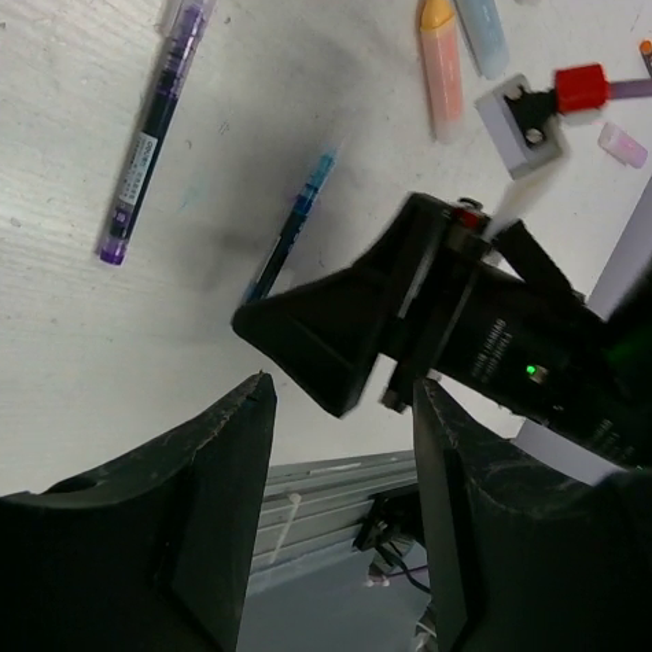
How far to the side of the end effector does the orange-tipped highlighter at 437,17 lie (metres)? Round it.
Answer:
0.05 to the right
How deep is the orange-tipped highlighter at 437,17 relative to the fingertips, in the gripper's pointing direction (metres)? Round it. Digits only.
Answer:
0.25
